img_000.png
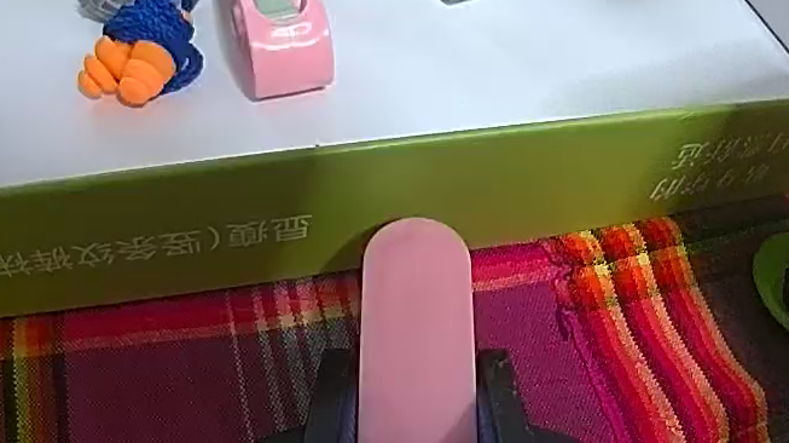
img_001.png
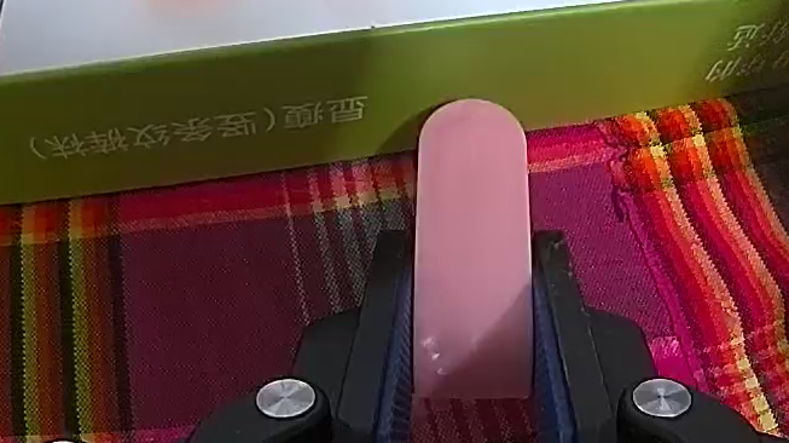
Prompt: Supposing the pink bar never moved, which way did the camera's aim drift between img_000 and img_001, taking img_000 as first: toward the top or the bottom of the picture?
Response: the bottom

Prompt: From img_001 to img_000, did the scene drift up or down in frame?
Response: down

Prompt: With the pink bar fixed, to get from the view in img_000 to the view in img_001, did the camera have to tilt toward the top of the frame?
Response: no

